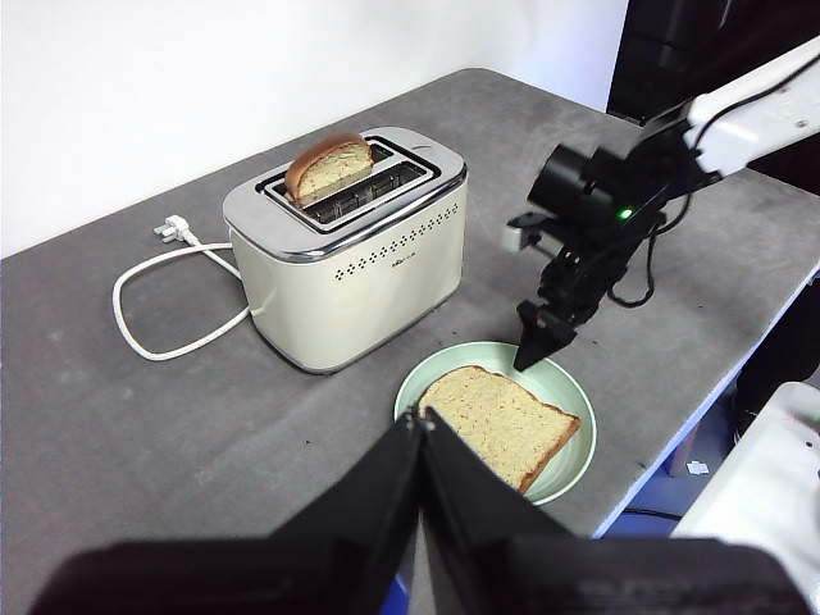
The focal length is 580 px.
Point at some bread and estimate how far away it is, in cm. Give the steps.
Pixel: (516, 432)
Edges: (449, 372), (550, 456)
Span in pixels = sqrt((550 - 449)^2 + (456 - 372)^2) = 131 px
Physical span: about 13.8 cm
Depth = focal length * physical span / span in pixels = 580 * 13.8 / 131 = 61.1 cm
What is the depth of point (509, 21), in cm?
129.8
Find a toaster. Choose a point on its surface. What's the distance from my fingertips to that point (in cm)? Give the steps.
Where the fingertips would meet: at (419, 425), depth: about 13.3 cm
Toaster: at (340, 272), depth: about 54.4 cm
Ahead = object depth - fingertip depth = 54.4 - 13.3 = 41.1 cm
Right of the fingertips: about -7.4 cm
Down from the fingertips: about -6.1 cm
Straight-line distance = sqrt(ahead^2 + right^2 + down^2) = sqrt(41.1^2 + (-7.4)^2 + (-6.1)^2) = 42.2 cm
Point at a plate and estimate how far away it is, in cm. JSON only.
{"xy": [545, 378], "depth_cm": 62.7}
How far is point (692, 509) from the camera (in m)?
0.530
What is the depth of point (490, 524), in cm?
8.1
